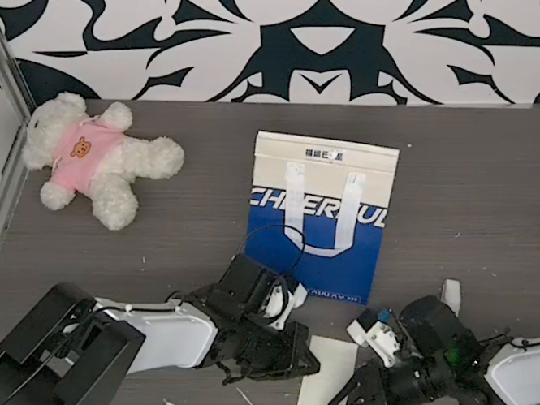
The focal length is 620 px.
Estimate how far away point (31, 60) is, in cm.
117.0
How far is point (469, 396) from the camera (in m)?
0.692
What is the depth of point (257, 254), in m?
0.878
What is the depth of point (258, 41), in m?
1.158
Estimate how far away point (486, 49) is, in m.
1.183
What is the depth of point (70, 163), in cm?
105.2
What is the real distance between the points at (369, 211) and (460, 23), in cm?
46.5
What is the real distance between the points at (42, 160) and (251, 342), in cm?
55.7
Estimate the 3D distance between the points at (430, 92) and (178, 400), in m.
0.761
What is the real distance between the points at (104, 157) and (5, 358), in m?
0.582
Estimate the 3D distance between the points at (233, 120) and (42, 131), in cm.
36.6
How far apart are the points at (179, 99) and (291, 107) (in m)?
0.227
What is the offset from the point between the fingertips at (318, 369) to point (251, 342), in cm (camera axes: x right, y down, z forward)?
-9.1, -6.8, -10.1
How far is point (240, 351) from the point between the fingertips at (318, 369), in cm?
15.9
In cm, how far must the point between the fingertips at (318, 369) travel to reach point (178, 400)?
20.4
